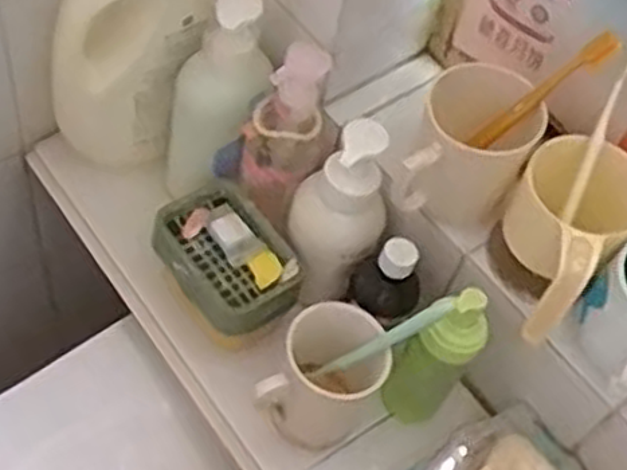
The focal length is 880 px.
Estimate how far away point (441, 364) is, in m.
0.643
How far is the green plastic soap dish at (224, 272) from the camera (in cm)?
72.8
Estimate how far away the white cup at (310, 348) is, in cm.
67.9
